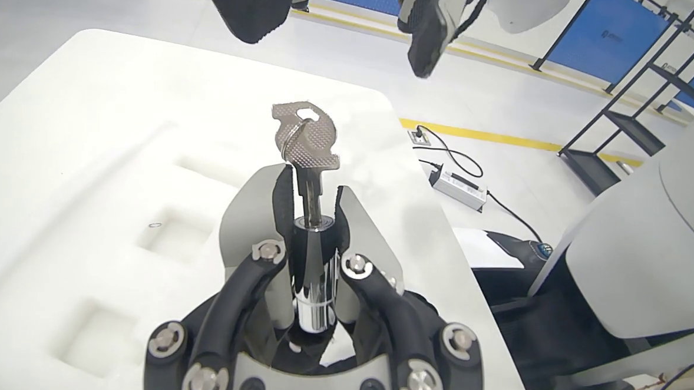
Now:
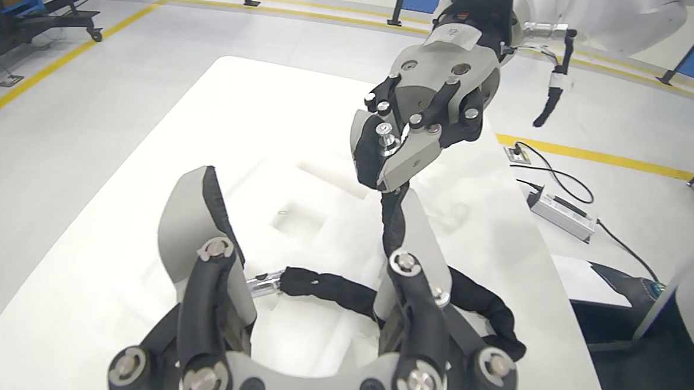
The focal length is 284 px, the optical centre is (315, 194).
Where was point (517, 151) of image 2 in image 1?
[419, 134]
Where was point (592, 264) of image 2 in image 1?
[487, 232]
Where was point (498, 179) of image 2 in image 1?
[406, 163]
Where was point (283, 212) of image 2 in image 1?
[157, 225]
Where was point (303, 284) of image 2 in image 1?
hidden
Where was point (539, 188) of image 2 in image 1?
[439, 167]
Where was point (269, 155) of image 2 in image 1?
[140, 150]
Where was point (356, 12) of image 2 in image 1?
out of view
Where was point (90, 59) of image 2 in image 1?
out of view
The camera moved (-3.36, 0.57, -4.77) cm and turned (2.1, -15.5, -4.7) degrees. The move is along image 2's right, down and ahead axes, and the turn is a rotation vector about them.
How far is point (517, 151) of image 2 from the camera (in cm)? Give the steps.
Match in image 1: (419, 134)
Lens distortion: small
With the camera's turn undone = (419, 134) rotated by (-2.1, 15.5, 4.7) degrees = (522, 150)
Shift in x = 522 - 517 = 5 px, too small to triangulate
Depth by eye ≈ 157.4 cm
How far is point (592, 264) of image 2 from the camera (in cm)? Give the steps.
Match in image 1: (487, 232)
Lens distortion: too large to triangulate
Depth by eye ≈ 65.9 cm
